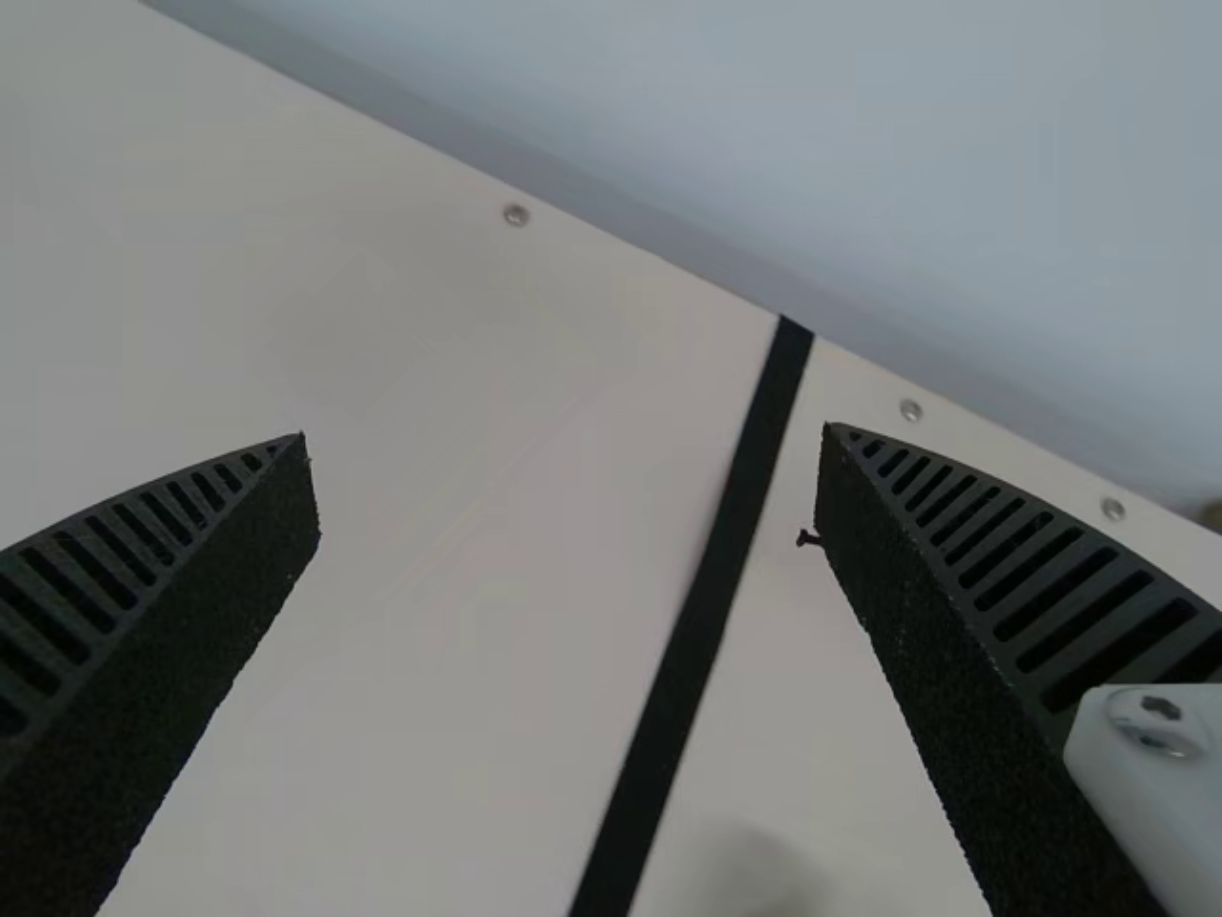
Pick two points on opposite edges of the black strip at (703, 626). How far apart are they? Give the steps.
Actual span ≈ 2.3 cm
Edge pixels: (678, 617), (723, 633)
Span in pixels = √((723 − 678)² + (633 − 617)²) = 48 px
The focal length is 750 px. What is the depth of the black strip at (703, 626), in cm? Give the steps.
Depth = focal length × actual span ÷ span in pixels = 750 × 2.3 ÷ 48 = 35.9 cm
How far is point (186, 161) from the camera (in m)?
0.39
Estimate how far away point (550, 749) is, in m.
0.32
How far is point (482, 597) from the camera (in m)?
0.34
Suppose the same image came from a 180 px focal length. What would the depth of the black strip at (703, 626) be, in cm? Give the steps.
Depth = focal length × actual span ÷ span in pixels = 180 × 2.3 ÷ 48 = 8.6 cm
